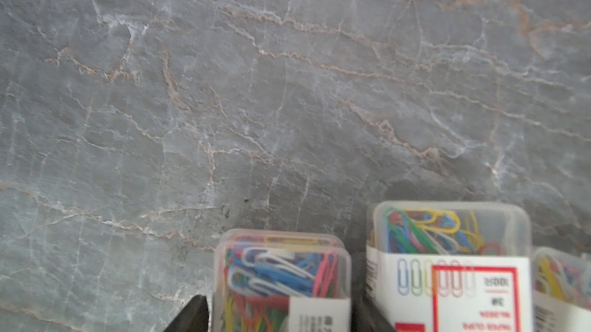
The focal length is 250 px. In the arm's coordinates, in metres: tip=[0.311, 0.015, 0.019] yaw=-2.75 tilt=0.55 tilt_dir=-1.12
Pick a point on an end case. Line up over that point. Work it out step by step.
End case: at (274, 269)
Where the gripper would land: (281, 304)
Offset right in the picture ≈ -0.002 m
Offset up in the picture ≈ 0.017 m
Picture right, in the arm's axes = (cos(yaw), sin(yaw)) = (cos(-2.75), sin(-2.75)) = (-0.924, -0.382)
Picture up, in the arm's axes = (-sin(yaw), cos(yaw)) = (0.382, -0.924)
Move = offset right * picture right + offset up * picture up = -0.002 * (-0.924, -0.382) + 0.017 * (0.382, -0.924) = (0.008, -0.015) m
New position = tip + move = (0.311, 0.015) + (0.008, -0.015) = (0.319, 0.000) m
Length of the move = sqrt(0.008^2 + (-0.015)^2) = 0.017 m
Lined up before moving (within 0.02 m)? 0.017 < 0.02, so yes
